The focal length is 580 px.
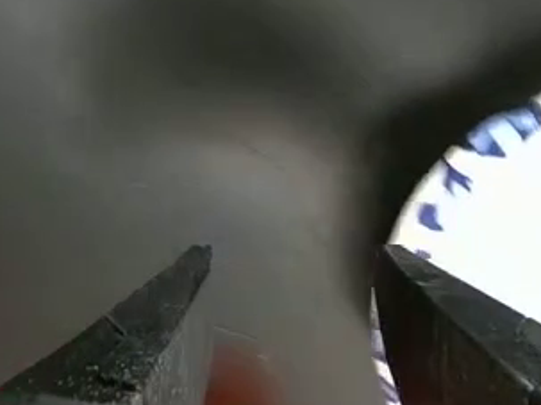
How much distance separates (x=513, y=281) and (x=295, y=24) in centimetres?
12.8

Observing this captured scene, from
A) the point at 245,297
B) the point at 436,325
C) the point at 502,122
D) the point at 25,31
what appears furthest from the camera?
the point at 245,297

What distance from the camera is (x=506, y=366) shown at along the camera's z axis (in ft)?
0.214

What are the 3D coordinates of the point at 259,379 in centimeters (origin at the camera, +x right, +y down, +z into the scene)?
(-0.5, 7.7, 25.7)

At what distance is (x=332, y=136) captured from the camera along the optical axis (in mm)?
224

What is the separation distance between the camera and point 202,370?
0.092 meters

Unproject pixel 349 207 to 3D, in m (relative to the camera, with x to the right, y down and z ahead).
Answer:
(0.031, 0.002, 0.233)

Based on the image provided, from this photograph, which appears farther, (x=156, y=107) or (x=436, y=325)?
(x=156, y=107)

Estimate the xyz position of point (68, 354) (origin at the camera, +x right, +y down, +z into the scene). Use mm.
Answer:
(-23, 17, 66)

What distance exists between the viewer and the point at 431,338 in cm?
8.3

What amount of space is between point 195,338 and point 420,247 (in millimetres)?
120

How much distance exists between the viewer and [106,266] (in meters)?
0.237

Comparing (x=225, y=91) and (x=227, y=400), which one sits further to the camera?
(x=227, y=400)

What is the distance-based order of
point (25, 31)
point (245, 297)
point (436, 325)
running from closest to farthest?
point (436, 325) < point (25, 31) < point (245, 297)

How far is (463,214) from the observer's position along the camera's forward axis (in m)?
0.187

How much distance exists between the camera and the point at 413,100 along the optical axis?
221mm

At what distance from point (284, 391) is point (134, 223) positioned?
0.327 feet

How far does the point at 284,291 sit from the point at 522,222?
95 millimetres

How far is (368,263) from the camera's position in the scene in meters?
0.241

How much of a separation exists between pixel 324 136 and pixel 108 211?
3.53 inches

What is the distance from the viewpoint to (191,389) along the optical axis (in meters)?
0.085

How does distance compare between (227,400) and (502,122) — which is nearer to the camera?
(502,122)
